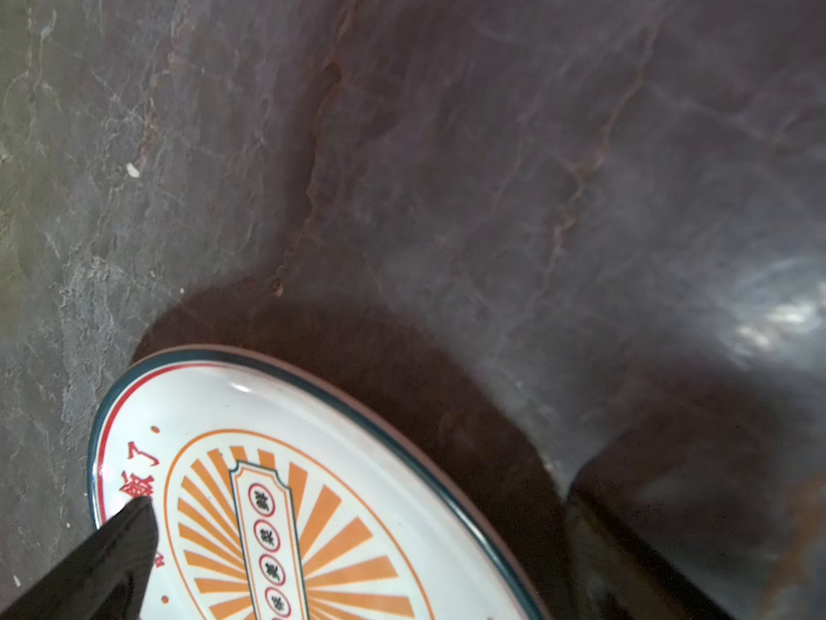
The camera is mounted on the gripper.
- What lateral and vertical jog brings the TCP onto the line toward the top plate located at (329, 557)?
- left: 0.7 centimeters, then down: 3.1 centimeters
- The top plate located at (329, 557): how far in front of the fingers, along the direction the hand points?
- ~1.3 centimeters
